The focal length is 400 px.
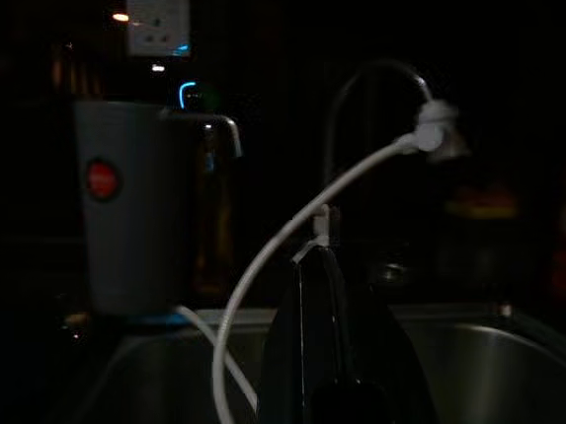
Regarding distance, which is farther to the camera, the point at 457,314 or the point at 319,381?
the point at 457,314

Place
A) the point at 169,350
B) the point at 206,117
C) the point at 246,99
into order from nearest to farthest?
the point at 206,117 → the point at 169,350 → the point at 246,99

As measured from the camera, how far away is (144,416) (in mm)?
460

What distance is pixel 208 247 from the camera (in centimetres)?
52.5

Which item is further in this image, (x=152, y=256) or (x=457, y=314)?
(x=457, y=314)

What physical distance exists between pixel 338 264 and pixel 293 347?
22 mm

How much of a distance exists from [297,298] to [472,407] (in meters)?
0.56

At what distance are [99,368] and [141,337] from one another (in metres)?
0.07

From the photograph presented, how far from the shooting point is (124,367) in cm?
44.7

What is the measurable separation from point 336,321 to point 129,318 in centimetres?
46.6

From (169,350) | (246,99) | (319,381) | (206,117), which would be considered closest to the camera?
(319,381)

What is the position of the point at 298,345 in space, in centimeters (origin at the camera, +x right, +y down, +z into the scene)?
(0.3, 2.4, 7.2)

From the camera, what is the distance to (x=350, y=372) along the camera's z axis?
6.7cm

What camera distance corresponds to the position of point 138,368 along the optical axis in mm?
460

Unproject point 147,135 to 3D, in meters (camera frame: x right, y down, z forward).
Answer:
(-0.144, -0.082, 0.423)

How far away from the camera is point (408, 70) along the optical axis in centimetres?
43.4

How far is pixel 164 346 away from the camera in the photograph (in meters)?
0.48

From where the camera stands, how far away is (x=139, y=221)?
17.33 inches

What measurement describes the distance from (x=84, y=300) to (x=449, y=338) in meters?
0.47

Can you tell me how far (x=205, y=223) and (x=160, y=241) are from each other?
0.239ft

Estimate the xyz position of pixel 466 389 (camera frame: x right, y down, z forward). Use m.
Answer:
(0.242, 0.235, 0.525)

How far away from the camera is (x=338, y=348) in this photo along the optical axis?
7.1cm
